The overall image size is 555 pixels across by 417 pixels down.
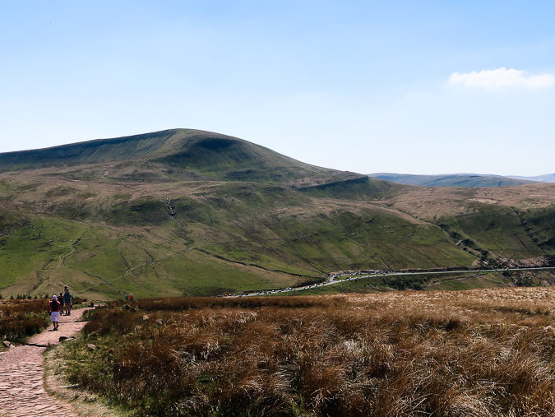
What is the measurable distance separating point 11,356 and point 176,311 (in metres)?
11.9

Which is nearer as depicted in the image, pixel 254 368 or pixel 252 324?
pixel 254 368

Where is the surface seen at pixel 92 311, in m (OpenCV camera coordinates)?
(-14.61, 8.48, 31.06)

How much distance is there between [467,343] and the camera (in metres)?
12.7

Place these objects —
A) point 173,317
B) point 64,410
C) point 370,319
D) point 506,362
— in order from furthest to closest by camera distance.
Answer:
point 173,317 → point 370,319 → point 64,410 → point 506,362

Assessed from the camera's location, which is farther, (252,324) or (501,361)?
(252,324)

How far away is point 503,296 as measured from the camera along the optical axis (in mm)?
35309

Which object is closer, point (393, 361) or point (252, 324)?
point (393, 361)

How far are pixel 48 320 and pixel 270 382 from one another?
22915 millimetres

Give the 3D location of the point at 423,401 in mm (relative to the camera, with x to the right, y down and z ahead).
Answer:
(3467, 4626, 8350)

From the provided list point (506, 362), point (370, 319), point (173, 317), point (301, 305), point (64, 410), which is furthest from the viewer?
point (301, 305)

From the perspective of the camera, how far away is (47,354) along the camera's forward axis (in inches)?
760

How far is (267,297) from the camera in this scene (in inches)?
1608

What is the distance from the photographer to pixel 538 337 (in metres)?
13.5

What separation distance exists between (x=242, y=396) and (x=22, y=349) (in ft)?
50.7

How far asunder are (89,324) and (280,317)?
12.6m

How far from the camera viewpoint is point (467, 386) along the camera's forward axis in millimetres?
9303

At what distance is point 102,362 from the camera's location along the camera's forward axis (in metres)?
16.5

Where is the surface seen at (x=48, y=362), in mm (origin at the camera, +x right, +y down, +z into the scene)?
(-10411, 7186, 17715)

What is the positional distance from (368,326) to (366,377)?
542 cm

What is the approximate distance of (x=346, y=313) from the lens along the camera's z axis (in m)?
20.4

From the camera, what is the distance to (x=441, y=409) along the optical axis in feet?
25.6

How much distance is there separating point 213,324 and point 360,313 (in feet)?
26.0
